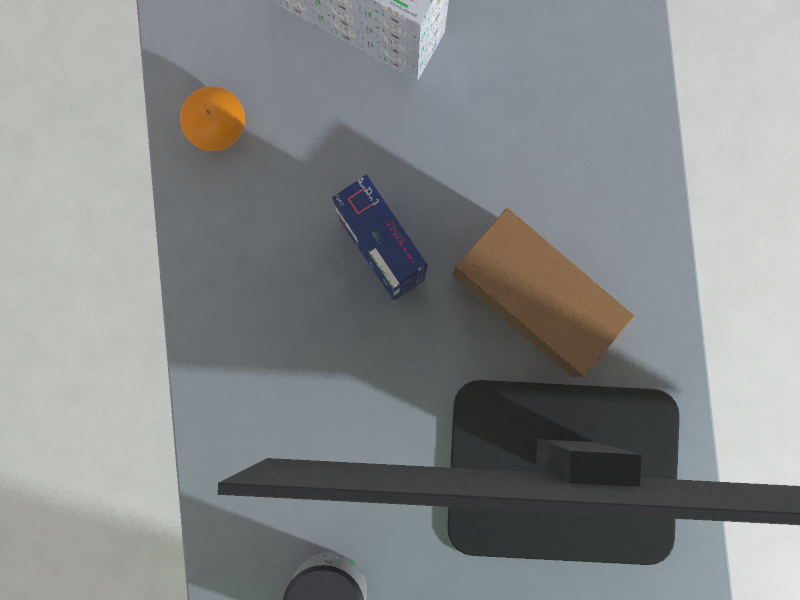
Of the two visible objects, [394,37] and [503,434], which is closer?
[394,37]

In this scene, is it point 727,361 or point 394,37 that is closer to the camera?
point 394,37

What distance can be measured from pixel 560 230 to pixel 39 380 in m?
1.198

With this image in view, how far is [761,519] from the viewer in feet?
3.025

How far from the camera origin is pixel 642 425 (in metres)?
1.371

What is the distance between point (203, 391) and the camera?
1383mm

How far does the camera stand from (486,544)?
1.363m

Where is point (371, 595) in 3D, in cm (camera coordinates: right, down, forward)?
(-2.8, 28.7, 137.0)

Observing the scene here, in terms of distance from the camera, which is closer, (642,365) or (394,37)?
(394,37)

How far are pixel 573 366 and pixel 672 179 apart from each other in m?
0.234

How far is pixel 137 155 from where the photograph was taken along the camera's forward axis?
233.2cm

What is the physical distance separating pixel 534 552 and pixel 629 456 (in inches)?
11.56

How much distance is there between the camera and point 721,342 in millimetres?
2312

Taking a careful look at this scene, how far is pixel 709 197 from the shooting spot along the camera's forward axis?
2.327 m

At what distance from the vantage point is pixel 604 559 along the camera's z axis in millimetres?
1362

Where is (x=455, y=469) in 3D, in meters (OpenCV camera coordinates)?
(0.049, 0.149, 1.239)

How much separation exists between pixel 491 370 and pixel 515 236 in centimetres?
15.2
